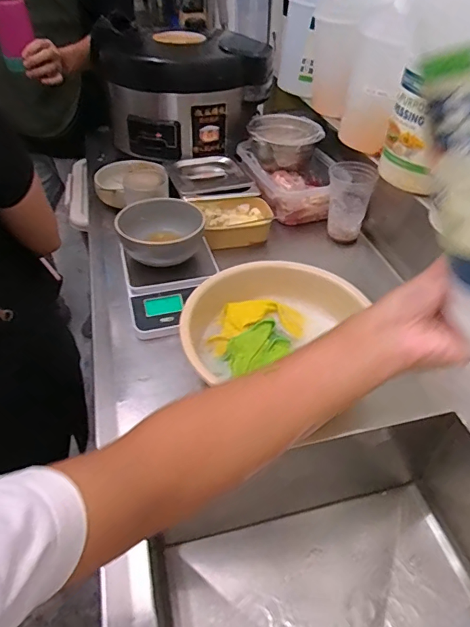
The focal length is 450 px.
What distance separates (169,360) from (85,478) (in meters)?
0.37

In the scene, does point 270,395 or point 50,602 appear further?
point 50,602

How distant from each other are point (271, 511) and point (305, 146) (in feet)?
2.46

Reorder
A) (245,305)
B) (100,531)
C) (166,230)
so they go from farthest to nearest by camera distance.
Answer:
(166,230), (245,305), (100,531)

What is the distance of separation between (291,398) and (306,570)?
0.47 meters

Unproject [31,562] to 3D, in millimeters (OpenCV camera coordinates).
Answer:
(-103, 125, 235)

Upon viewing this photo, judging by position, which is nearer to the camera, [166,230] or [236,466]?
[236,466]

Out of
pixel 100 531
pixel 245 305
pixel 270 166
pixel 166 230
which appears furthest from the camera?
pixel 270 166

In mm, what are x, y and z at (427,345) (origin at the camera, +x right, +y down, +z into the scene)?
(132, 21, 311)

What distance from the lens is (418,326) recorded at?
317 millimetres

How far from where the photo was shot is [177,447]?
0.31 metres

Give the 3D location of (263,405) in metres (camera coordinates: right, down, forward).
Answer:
(0.020, 0.065, 0.323)

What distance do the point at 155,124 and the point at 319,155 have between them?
395 millimetres

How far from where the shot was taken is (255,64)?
1077mm

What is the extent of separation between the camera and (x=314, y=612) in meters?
0.64

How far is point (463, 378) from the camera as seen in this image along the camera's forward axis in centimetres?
65.4

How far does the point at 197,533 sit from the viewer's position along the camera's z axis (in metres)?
0.70

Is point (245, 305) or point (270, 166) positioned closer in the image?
point (245, 305)

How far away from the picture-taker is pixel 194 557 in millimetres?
683

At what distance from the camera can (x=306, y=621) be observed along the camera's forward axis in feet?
2.07

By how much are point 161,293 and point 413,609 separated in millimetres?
580

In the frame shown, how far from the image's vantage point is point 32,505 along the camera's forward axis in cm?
24.7

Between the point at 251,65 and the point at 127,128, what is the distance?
33.8cm
